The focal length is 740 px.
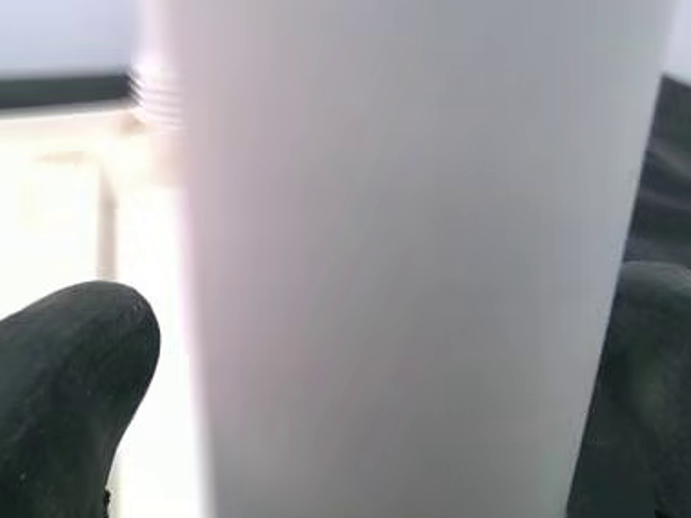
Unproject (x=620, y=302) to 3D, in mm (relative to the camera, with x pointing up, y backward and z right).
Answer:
(-4, -77, 28)

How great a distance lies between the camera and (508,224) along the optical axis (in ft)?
0.221

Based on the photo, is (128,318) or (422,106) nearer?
(422,106)

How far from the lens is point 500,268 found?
0.227 ft

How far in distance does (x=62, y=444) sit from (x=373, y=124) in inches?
1.58

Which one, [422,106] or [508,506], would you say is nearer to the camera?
[422,106]

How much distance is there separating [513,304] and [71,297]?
5.3 centimetres

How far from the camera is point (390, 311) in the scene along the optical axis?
0.216ft

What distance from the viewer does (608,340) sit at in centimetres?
7.9

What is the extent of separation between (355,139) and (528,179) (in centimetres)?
1.7

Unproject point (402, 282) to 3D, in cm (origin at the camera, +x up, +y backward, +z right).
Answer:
(-0.2, -6.5, 0.5)

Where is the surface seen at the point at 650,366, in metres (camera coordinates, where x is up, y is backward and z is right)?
(-0.011, -0.079, 0.032)

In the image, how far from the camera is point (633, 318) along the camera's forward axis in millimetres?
78

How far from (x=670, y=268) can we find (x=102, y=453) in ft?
0.206

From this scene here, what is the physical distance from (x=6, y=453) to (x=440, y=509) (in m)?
0.042

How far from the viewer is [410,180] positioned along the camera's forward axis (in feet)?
0.201

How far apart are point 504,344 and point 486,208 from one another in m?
0.015

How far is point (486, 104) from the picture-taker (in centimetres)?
6.0

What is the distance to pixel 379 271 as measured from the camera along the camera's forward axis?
6.4 centimetres

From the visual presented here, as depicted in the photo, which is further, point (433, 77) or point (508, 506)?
point (508, 506)

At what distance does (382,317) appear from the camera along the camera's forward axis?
0.066m
